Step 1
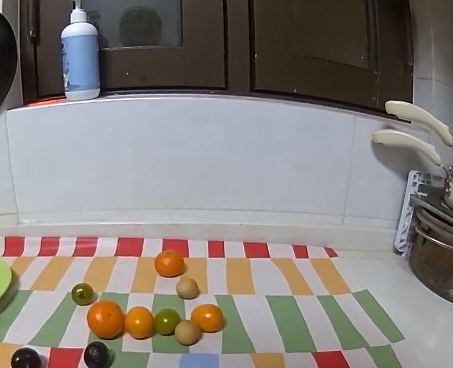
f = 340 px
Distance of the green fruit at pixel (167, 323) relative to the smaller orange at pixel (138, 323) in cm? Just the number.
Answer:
3.1
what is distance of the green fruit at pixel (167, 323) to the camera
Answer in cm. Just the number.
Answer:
33.4
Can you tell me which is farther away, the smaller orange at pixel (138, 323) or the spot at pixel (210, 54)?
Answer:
spot at pixel (210, 54)
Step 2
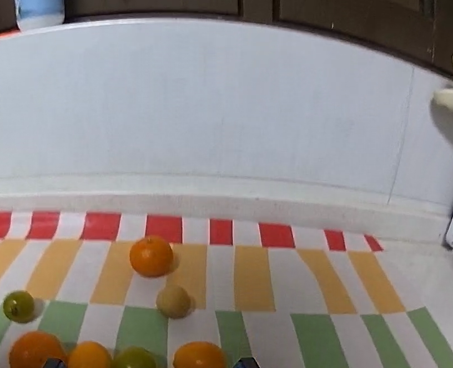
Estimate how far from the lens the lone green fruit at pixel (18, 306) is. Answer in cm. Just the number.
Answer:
22.4
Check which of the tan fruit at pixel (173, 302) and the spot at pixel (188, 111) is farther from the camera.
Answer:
spot at pixel (188, 111)
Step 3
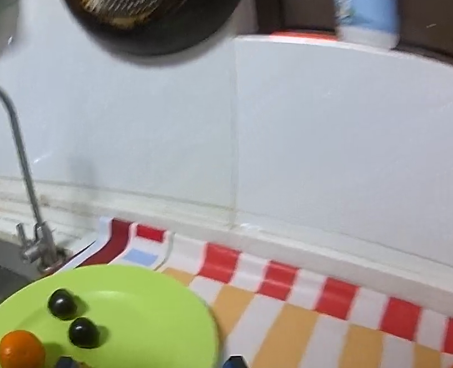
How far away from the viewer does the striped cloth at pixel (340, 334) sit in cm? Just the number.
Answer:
28.7
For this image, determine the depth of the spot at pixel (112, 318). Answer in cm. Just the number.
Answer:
28.6
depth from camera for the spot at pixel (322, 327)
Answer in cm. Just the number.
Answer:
29.7
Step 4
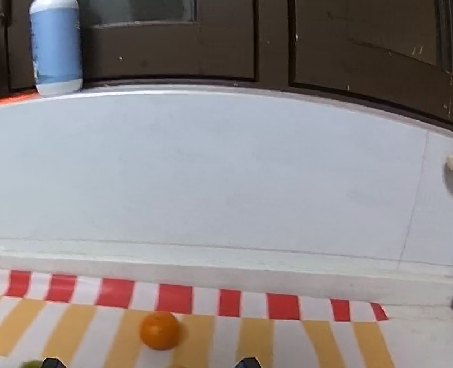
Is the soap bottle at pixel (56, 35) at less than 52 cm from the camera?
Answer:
Yes.
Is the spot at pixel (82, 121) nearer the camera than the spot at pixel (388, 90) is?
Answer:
Yes.
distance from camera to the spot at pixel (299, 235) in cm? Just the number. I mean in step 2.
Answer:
41.4
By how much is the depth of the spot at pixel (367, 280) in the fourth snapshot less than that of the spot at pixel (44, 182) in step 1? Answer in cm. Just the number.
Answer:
9.8
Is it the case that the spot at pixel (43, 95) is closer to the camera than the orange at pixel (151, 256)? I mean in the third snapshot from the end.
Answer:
No.
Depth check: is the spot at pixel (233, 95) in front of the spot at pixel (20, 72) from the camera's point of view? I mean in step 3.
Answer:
Yes.
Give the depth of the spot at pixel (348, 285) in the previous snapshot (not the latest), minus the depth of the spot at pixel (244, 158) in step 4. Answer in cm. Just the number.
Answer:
-6.1
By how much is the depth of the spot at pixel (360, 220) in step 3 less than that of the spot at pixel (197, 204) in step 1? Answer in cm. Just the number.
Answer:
24.5
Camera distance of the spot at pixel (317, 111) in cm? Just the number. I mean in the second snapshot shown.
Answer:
40.3
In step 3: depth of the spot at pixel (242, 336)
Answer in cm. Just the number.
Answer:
28.2
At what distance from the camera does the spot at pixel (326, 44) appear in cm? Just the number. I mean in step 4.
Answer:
42.3
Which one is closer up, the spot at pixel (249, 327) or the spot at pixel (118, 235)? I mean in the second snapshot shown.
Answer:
spot at pixel (249, 327)
